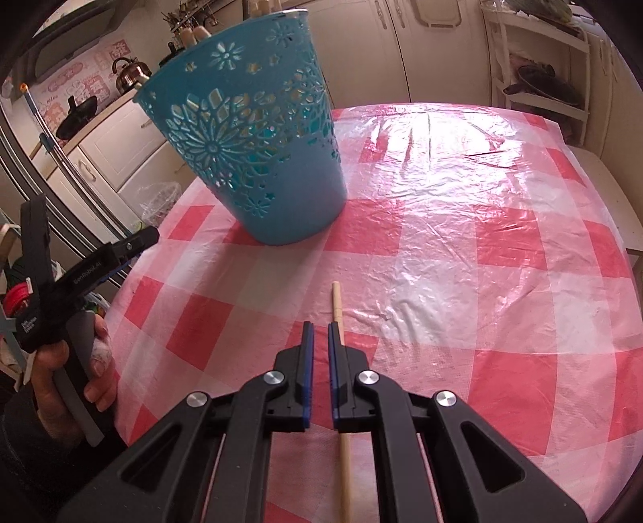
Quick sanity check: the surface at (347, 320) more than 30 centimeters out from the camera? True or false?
false
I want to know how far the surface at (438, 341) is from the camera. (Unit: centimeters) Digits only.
11.9
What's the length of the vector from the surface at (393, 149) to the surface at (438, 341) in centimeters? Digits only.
20.1
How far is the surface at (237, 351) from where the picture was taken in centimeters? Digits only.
15.4
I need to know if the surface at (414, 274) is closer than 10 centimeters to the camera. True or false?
false
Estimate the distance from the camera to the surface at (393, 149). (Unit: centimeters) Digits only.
23.2
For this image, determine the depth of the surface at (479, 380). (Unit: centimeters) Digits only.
9.8
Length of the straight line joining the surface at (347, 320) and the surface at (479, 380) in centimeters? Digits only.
8.5
